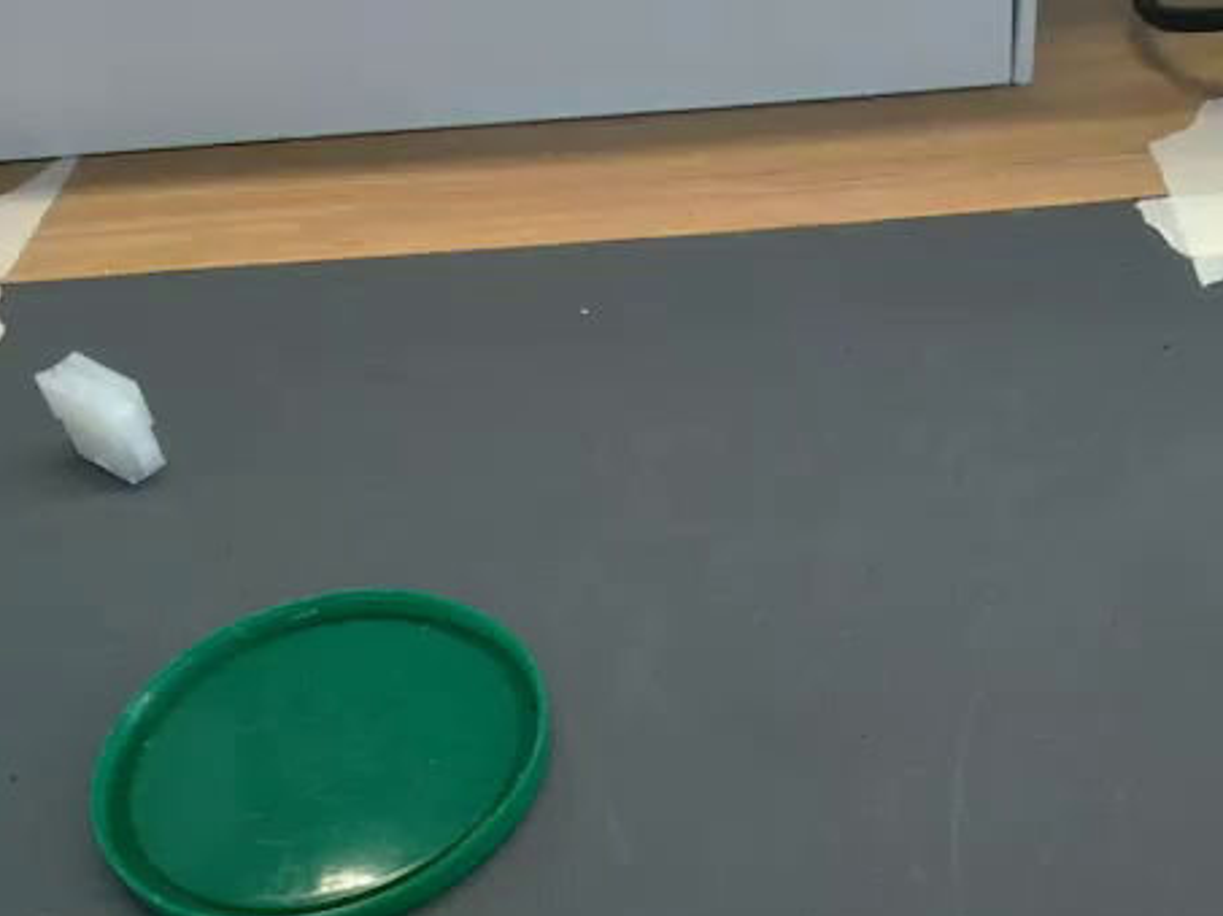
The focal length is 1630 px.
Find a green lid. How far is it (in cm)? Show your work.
Pixel: (344, 749)
Endpoints: (116, 869), (529, 663)
Size in pixels = sqrt((529 - 116)**2 + (869 - 663)**2) = 462 px
Real size ~ 8.7 cm
Distance = focal length * real size / size in pixels = 1630 * 8.7 / 462 = 30.7 cm
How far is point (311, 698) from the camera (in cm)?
34.1
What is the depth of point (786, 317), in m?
0.440
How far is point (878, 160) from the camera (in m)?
0.498
